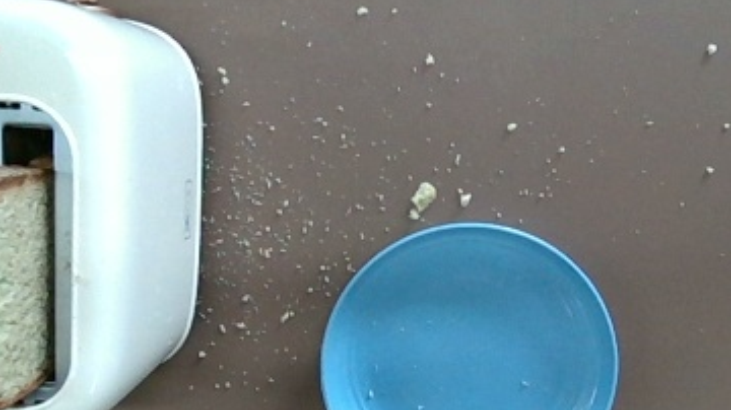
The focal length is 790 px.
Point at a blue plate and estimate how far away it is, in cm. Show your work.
Position in the image: (470, 342)
Edges: (321, 366), (618, 366)
Size in the image = 618 - 321 = 297 px
Real size ≈ 19.7 cm
Depth = focal length · real size / size in the image = 790 · 19.7 / 297 = 52.4 cm
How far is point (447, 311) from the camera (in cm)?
53.5
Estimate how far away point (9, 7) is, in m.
0.364
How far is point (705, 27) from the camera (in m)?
0.513
